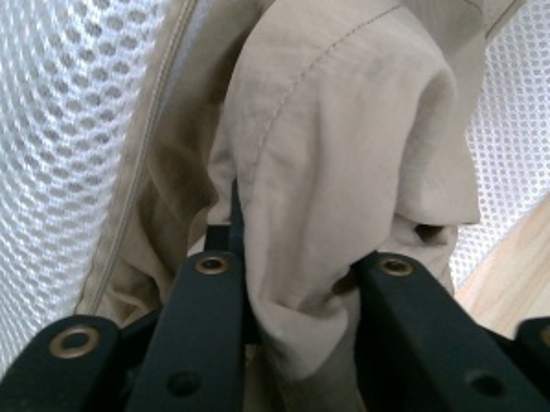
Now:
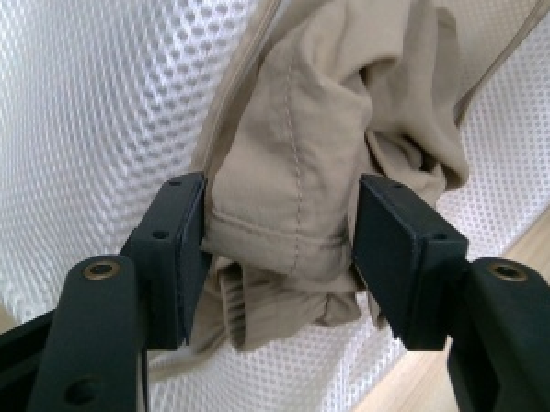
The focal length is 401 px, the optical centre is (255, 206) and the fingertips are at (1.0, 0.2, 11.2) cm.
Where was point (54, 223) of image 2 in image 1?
out of view
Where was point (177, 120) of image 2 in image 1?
[93, 104]
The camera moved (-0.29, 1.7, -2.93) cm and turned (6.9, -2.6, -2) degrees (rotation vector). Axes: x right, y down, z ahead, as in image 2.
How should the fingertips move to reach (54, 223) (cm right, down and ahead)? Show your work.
In image 1: out of view, so can't triangulate
Estimated depth ≈ 15.0 cm
Right of the camera = (x - centre x) · depth / focal length = (54 - 255) · 15.0 / 401 = -7.5 cm
Down from the camera = (y - centre y) · depth / focal length = (223 - 206) · 15.0 / 401 = 0.6 cm
From the fingertips = (right, down, depth) - fingertips = (-7.5, 0.6, 15.0) - (1.0, 0.2, 11.2) = (-8.5, 0.4, 3.8) cm
Is that point where the fingertips would close? no
